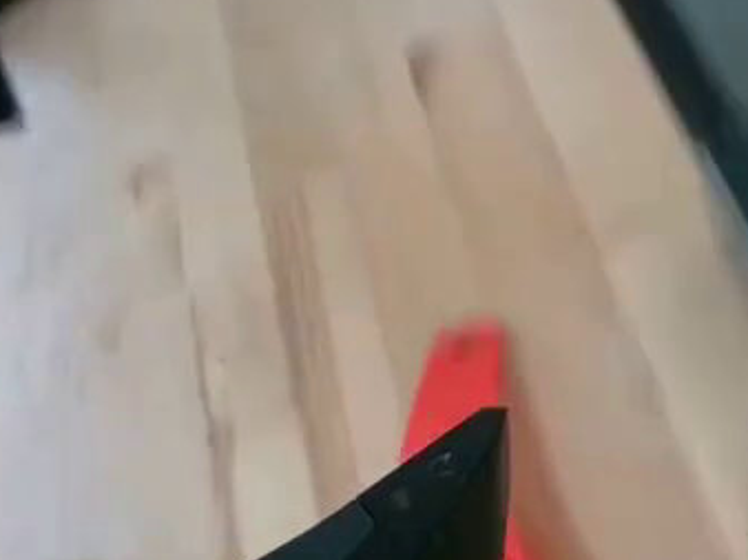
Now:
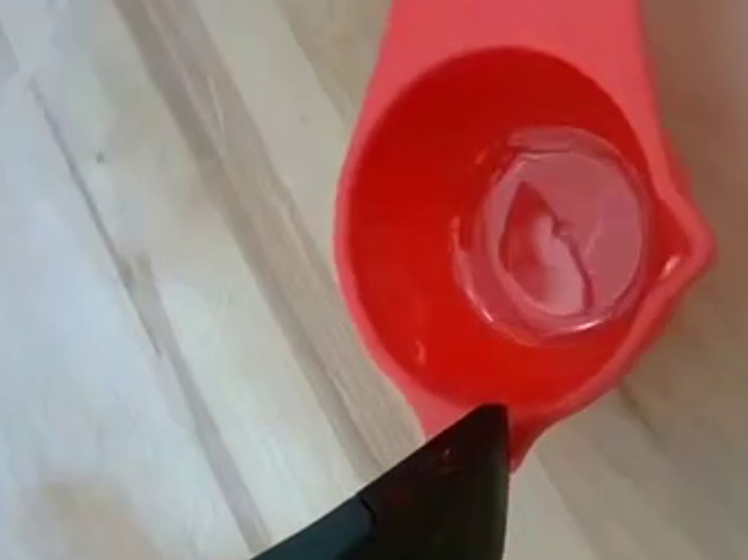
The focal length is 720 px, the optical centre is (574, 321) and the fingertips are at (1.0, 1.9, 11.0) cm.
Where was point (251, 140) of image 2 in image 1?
[334, 386]
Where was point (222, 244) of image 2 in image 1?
[292, 437]
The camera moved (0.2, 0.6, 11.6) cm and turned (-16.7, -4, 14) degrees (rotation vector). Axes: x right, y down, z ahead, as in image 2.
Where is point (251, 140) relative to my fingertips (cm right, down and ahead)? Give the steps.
In image 1: (334, 386)
Lens distortion: small
Without the rotation = (334, 386) rotated by (16.7, 4, -14) degrees = (384, 227)
Disparity in x = 384 - 251 = 133 px
Pixels from centre = 384 - 574 = -190 px
Depth = (focal length * move right - pixels from centre * move ahead) / disparity = (720 * 0.2 - (-190) * 11.6) / 133 = (144 - (-2204)) / 133 = 2348 / 133 = 17.7 cm
Right of the camera = (x - centre x) * depth / focal length = (251 - 574) * 17.7 / 720 = -7.9 cm
Down from the camera = (y - centre y) * depth / focal length = (140 - 321) * 17.7 / 720 = -4.4 cm
From the fingertips = (right, down, depth) - fingertips = (-7.9, -4.4, 17.7) - (1.0, 1.9, 11.0) = (-8.9, -6.3, 6.7) cm
Between the fingers? no
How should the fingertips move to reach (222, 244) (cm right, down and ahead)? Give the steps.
In image 1: (292, 437)
Lens distortion: small
Without the rotation = (292, 437) rotated by (16.7, 4, -14) degrees = (362, 284)
Disparity in x = 362 - 222 = 140 px
Pixels from centre = 362 - 574 = -212 px
Depth = (focal length * move right - pixels from centre * move ahead) / disparity = (720 * 0.2 - (-212) * 11.6) / 140 = (144 - (-2459.2)) / 140 = 2603.2 / 140 = 18.6 cm
Right of the camera = (x - centre x) * depth / focal length = (222 - 574) * 18.6 / 720 = -9.1 cm
Down from the camera = (y - centre y) * depth / focal length = (244 - 321) * 18.6 / 720 = -2.0 cm
From the fingertips = (right, down, depth) - fingertips = (-9.1, -2.0, 18.6) - (1.0, 1.9, 11.0) = (-10.1, -3.9, 7.6) cm
Between the fingers? no
